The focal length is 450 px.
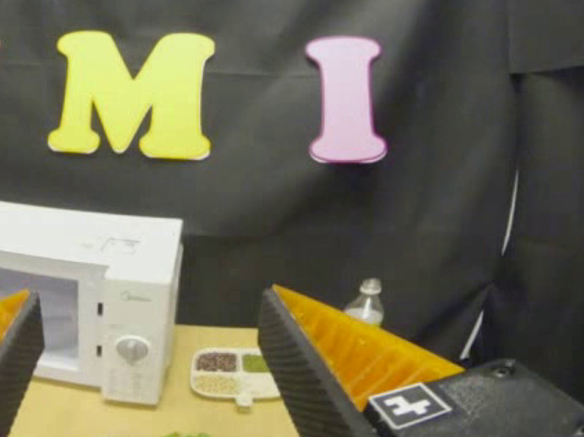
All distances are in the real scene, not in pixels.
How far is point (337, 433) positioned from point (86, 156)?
897 millimetres

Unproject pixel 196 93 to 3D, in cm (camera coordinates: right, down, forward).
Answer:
(-19.4, -29.8, 87.2)

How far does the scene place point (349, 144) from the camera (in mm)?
941

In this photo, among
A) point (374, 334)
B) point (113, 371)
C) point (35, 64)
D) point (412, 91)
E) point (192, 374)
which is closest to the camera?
point (374, 334)

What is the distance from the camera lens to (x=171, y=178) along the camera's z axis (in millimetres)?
896

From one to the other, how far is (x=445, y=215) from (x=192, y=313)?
2.056 feet

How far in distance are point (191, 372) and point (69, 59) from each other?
75.3cm

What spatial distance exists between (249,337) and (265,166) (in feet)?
1.304

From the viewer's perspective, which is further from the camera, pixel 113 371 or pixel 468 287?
pixel 468 287

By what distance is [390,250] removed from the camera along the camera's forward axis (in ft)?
3.314

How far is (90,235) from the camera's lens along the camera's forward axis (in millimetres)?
623

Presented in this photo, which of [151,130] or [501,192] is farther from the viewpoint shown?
[501,192]

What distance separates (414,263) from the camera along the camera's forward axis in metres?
1.026

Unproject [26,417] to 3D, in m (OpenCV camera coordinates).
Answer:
(-0.312, 0.332, 0.468)

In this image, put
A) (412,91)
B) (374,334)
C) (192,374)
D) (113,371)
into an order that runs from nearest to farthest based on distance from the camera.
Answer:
(374,334) < (113,371) < (192,374) < (412,91)

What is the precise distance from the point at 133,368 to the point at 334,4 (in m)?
0.889

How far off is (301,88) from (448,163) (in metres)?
0.397

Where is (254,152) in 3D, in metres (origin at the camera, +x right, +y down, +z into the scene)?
(-0.077, -0.156, 0.914)

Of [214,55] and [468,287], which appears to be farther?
[468,287]

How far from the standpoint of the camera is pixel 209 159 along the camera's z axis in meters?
0.901

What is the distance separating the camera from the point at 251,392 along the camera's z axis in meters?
0.634

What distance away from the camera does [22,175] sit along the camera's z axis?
2.671 feet

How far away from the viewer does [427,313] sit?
1.059m
